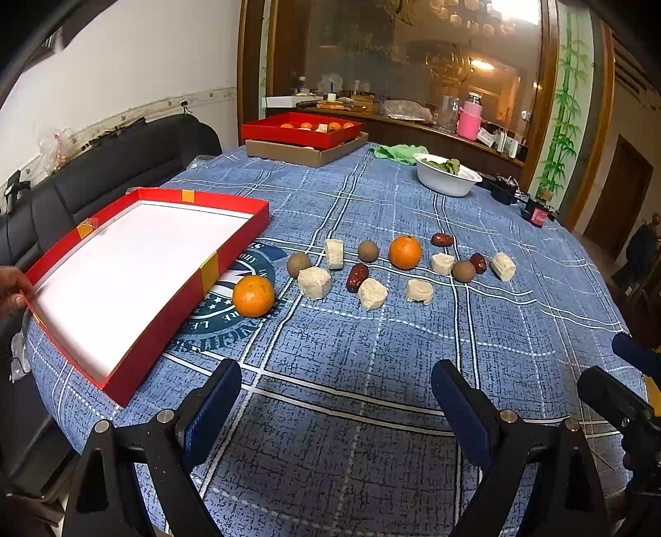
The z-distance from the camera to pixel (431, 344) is 7.3in.
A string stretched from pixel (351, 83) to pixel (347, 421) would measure 52.7in.
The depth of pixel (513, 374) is 6.3in.
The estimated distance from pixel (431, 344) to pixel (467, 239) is 8.3in.
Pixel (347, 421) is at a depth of 5.3in.
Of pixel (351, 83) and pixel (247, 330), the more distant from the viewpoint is pixel (351, 83).
